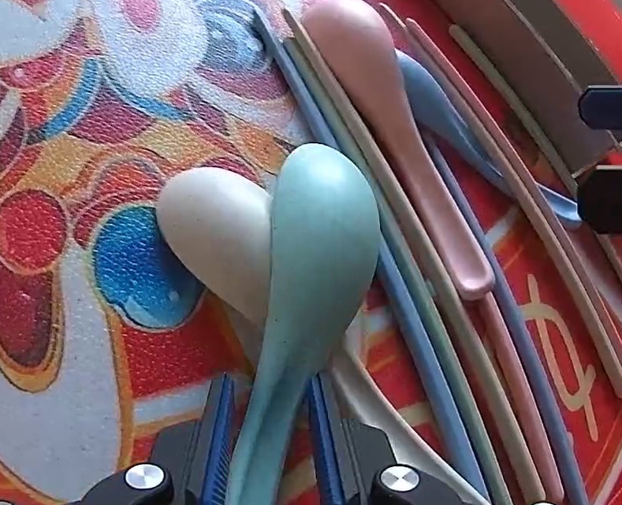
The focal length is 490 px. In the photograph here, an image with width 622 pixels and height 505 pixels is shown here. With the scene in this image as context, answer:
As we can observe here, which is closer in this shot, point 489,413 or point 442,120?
point 489,413

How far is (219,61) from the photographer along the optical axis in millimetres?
182

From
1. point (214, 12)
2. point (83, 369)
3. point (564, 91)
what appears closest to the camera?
point (83, 369)

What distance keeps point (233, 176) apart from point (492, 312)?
0.110m

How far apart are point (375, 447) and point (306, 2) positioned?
0.686 ft

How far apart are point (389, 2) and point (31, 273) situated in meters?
0.236

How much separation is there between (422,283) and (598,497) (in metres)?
0.138

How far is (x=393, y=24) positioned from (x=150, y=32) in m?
0.120

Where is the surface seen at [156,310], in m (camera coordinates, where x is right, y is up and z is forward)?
(-0.044, -0.017, 0.133)

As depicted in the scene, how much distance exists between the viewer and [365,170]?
0.178m

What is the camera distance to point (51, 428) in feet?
0.352

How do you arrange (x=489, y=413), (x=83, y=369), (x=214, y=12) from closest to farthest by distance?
(x=83, y=369) → (x=489, y=413) → (x=214, y=12)

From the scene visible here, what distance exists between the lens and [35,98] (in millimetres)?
142

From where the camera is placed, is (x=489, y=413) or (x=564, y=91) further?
(x=564, y=91)

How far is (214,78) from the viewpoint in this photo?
6.94 inches

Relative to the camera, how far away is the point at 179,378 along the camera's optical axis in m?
0.127

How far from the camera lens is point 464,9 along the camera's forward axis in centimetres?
26.1

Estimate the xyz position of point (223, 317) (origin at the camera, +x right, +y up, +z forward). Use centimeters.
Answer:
(-2.6, -1.9, 14.0)

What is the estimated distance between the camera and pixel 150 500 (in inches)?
2.77

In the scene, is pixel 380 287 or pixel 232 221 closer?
pixel 232 221

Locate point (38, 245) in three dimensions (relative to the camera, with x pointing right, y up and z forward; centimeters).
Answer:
(-7.9, 0.2, 12.5)

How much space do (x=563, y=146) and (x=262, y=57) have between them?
0.579ft

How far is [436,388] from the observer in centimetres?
15.4
